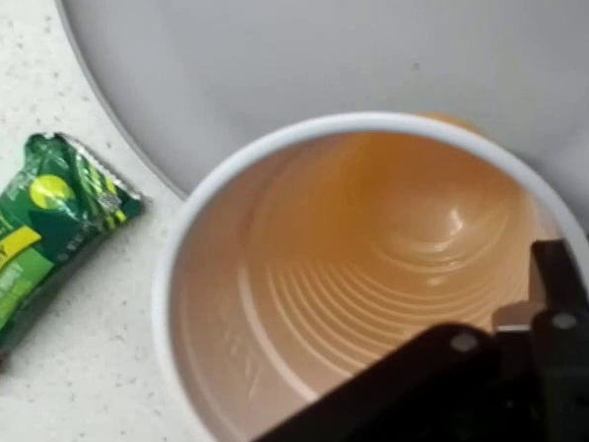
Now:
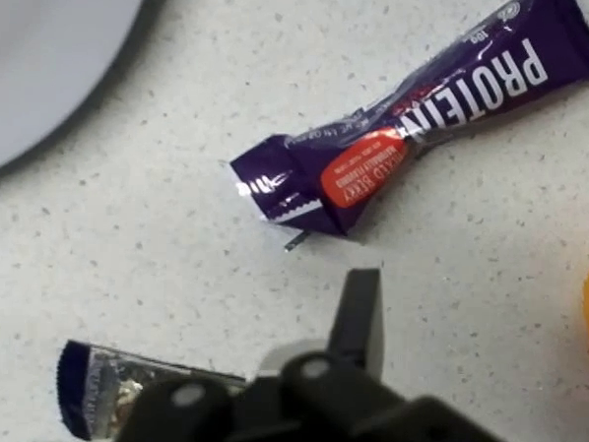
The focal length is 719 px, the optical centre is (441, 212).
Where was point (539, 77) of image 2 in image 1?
out of view
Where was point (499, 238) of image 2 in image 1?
out of view
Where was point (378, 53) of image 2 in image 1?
out of view
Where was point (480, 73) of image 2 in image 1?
out of view
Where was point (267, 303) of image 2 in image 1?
out of view
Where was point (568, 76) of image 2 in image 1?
out of view
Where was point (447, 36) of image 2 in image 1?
out of view
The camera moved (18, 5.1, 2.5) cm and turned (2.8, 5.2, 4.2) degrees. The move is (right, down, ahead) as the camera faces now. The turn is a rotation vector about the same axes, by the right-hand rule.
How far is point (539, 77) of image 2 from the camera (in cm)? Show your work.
In image 1: out of view, so can't triangulate
Estimated depth ≈ 26.7 cm
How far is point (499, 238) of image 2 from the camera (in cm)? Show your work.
In image 1: out of view, so can't triangulate
Estimated depth ≈ 30.6 cm
